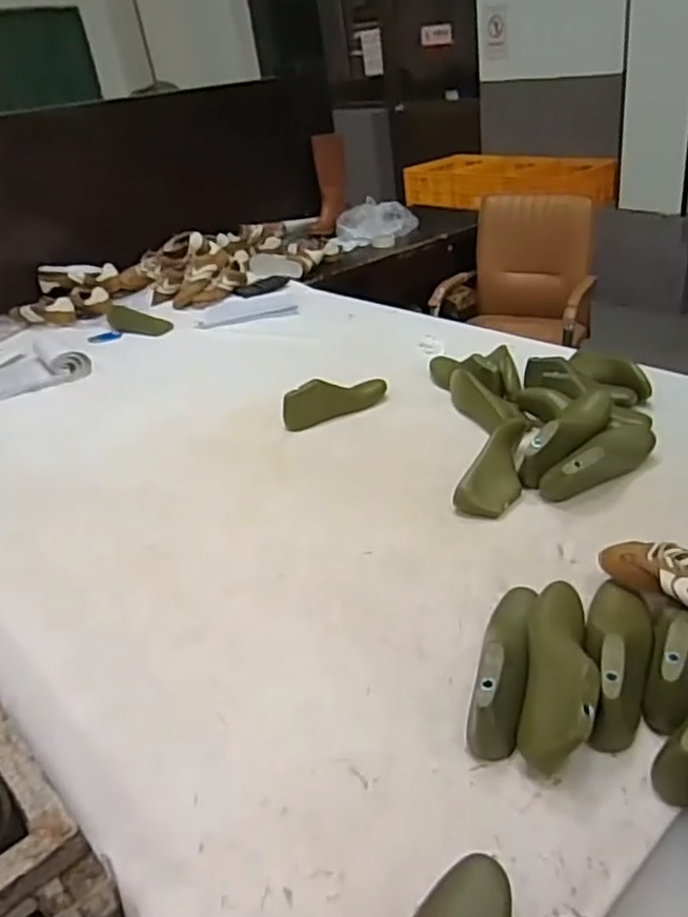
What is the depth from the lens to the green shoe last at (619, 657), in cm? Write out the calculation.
Edge pixels: (617, 584), (617, 753)
Actual span across the view ≈ 19.6 cm
Span in pixels = 753 − 584 = 169 px
Focal length ≈ 690 px
Distance from the camera = focal length × actual span ÷ span in pixels = 690 × 19.6 ÷ 169 = 80.0 cm
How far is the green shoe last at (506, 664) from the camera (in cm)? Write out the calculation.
Edge pixels: (516, 587), (486, 761)
Actual span across the view ≈ 20.9 cm
Span in pixels = √((516 − 486)² + (761 − 587)²) = 177 px
Distance from the camera = focal length × actual span ÷ span in pixels = 690 × 20.9 ÷ 177 = 81.5 cm
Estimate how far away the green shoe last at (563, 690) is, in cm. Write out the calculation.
Edge pixels: (566, 581), (547, 775)
Actual span across the view ≈ 22.3 cm
Span in pixels = √((566 − 547)² + (775 − 581)²) = 195 px
Distance from the camera = focal length × actual span ÷ span in pixels = 690 × 22.3 ÷ 195 = 78.9 cm
